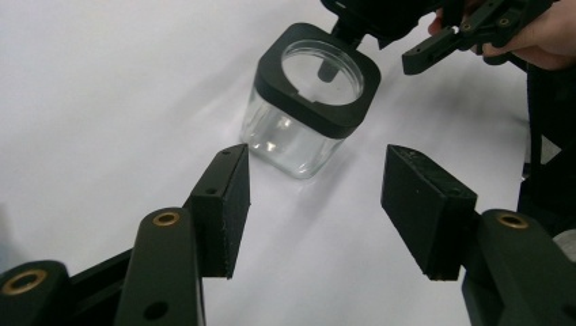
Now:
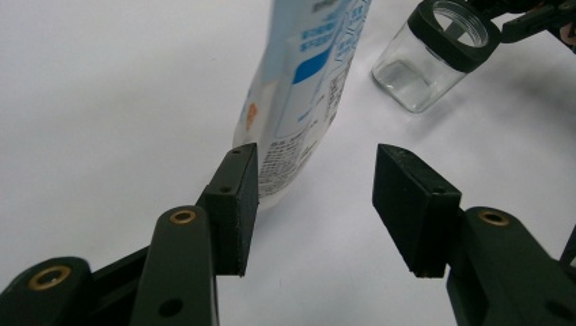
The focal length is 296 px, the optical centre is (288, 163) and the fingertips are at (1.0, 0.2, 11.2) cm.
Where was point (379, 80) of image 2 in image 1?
[253, 147]
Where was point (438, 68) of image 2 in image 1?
[311, 134]
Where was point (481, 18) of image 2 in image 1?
[351, 53]
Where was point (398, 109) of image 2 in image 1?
[284, 179]
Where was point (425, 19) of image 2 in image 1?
[271, 83]
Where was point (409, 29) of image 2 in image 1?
[258, 93]
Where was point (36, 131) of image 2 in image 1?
out of view
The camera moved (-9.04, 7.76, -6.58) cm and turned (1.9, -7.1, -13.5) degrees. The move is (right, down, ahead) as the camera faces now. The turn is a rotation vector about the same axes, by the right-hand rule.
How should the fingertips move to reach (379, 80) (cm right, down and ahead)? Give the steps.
Match in image 1: (253, 147)
Lens distortion: small
Without the rotation = (253, 147) rotated by (-1.9, 7.1, 13.5) degrees = (293, 153)
Parallax in x = 293 - 379 = -86 px
Pixels from centre = 293 - 288 = 5 px
Depth = (focal length * move right - pixels from centre * move ahead) / parallax = (296 * (-9.04) - 5 * (-6.58)) / (-86) = (-2675.84 - (-32.9)) / (-86) = -2642.94 / (-86) = 30.7 cm
Right of the camera = (x - centre x) * depth / focal length = (379 - 288) * 30.7 / 296 = 9.4 cm
Down from the camera = (y - centre y) * depth / focal length = (80 - 163) * 30.7 / 296 = -8.6 cm
From the fingertips = (right, down, depth) - fingertips = (9.4, -8.6, 30.7) - (1.0, 0.2, 11.2) = (8.4, -8.8, 19.5) cm
Between the fingers? no
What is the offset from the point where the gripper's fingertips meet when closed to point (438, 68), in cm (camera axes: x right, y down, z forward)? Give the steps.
Match in image 1: (311, 134)
Lens distortion: small
Without the rotation = (311, 134) rotated by (-1.9, 7.1, 13.5) degrees = (353, 154)
Parallax in y = 154 - 68 = 86 px
Pixels from centre = 154 - 163 = -9 px
Depth = (focal length * move down - pixels from centre * move ahead) / parallax = (296 * 7.76 - (-9) * (-6.58)) / 86 = (2296.96 - 59.22) / 86 = 2237.74 / 86 = 26.0 cm
Right of the camera = (x - centre x) * depth / focal length = (438 - 288) * 26.0 / 296 = 13.2 cm
Down from the camera = (y - centre y) * depth / focal length = (68 - 163) * 26.0 / 296 = -8.3 cm
From the fingertips = (right, down, depth) - fingertips = (13.2, -8.3, 26.0) - (1.0, 0.2, 11.2) = (12.2, -8.5, 14.8) cm
Between the fingers? no
